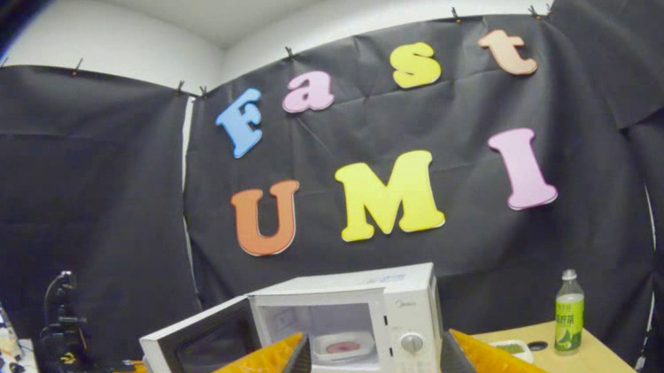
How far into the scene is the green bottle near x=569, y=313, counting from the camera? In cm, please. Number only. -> 34.4
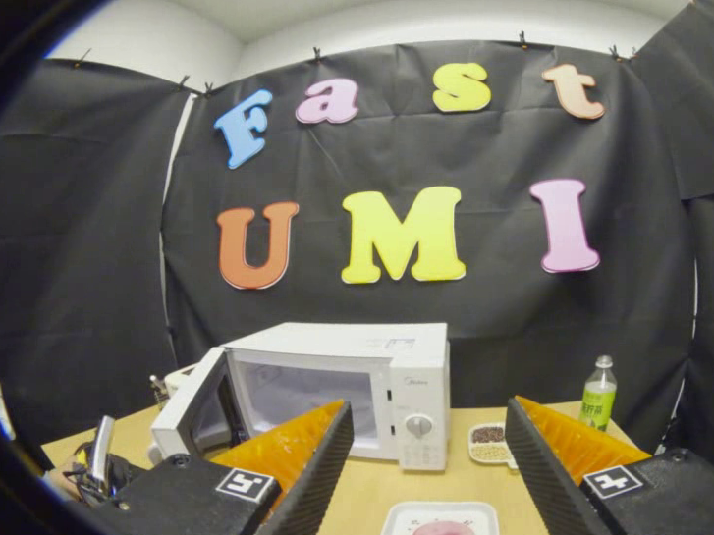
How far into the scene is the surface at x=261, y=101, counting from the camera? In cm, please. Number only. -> 100.0
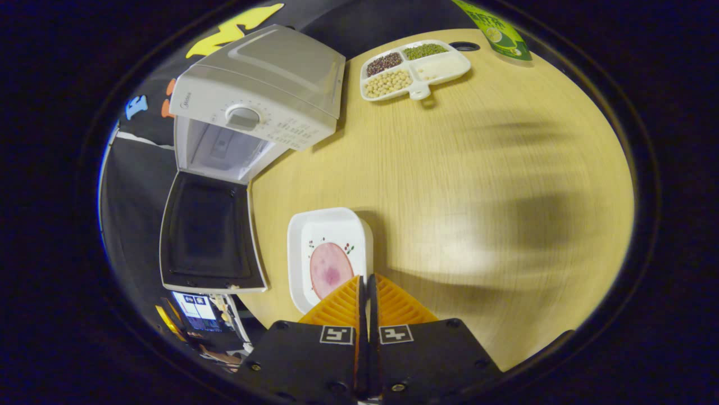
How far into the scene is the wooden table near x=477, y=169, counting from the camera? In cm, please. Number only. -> 12.4
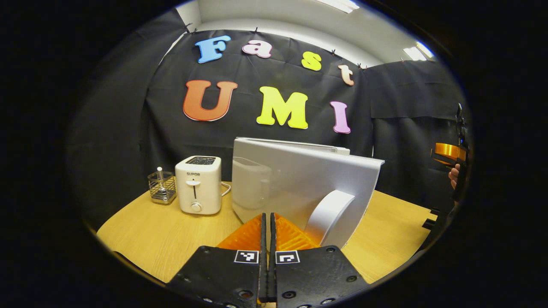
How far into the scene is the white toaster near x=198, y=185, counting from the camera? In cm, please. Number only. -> 30.1
